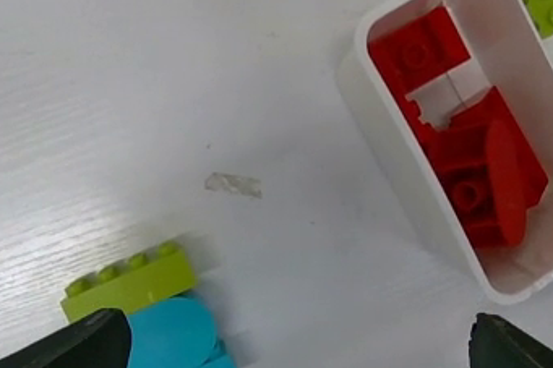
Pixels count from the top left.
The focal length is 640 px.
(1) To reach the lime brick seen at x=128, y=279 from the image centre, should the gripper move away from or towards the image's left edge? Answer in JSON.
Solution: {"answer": "towards"}
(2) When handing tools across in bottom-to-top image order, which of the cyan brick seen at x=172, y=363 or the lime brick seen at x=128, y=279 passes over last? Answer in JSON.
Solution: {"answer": "the lime brick"}
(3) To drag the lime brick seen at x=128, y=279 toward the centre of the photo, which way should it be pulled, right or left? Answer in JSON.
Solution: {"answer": "right"}
